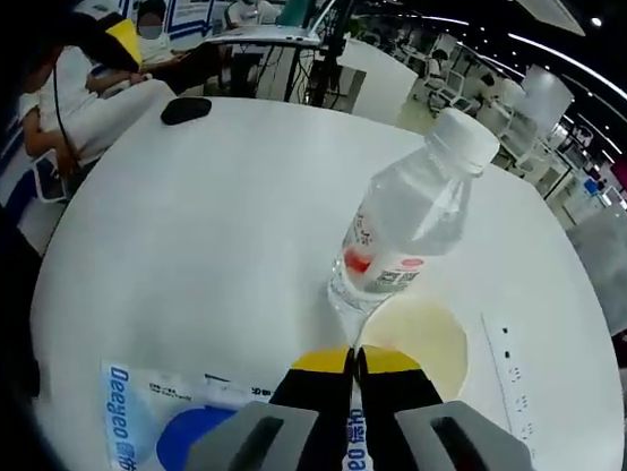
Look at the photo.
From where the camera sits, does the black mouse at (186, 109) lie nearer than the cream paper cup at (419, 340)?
nope
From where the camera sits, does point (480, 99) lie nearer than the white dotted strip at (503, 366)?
nope
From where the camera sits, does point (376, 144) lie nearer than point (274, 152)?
nope
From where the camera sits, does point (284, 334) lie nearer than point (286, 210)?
yep
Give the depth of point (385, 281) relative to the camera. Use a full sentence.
Point (385, 281) appears at a camera distance of 144 millimetres.
